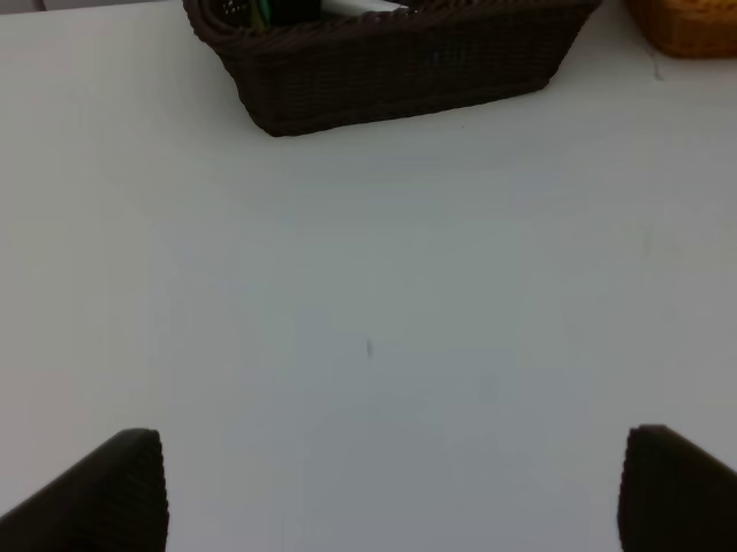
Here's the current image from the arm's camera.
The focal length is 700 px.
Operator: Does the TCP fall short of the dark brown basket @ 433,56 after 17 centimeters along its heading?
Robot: Yes
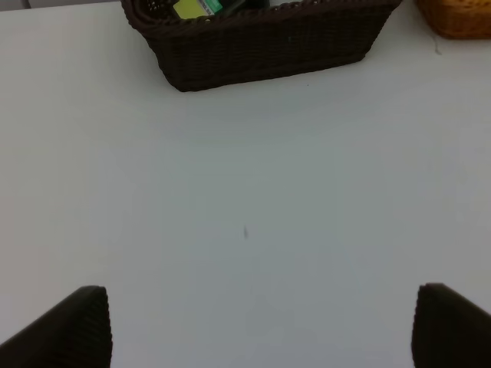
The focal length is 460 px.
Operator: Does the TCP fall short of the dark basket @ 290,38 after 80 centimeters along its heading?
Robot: No
